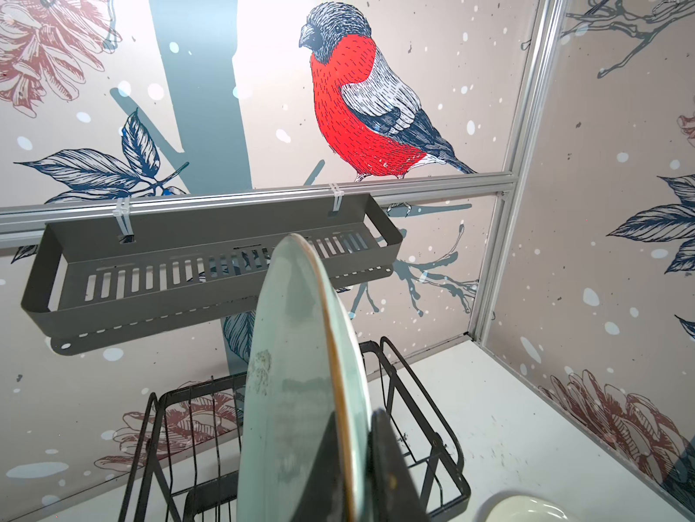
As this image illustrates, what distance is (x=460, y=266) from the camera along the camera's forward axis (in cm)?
74.4

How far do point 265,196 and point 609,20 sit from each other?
2.078 ft

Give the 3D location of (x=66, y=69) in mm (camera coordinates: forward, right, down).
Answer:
(330, -311, -199)

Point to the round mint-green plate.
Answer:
(289,384)

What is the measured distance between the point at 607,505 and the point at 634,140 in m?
0.558

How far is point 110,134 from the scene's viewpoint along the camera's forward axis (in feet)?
1.203

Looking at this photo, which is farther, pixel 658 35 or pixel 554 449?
pixel 554 449

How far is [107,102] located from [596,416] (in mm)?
979

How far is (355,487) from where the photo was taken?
68 mm

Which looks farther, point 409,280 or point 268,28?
point 409,280

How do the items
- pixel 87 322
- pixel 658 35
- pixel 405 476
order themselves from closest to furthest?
pixel 405 476, pixel 87 322, pixel 658 35

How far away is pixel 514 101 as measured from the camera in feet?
2.019

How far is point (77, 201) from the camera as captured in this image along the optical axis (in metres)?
0.347

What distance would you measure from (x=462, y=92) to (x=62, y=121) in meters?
0.610

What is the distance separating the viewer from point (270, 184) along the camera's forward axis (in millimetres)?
472

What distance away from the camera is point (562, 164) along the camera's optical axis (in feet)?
1.893

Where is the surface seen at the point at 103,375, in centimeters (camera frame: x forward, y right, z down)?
(46.5, -37.4, 16.4)

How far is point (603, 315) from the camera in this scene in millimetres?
557
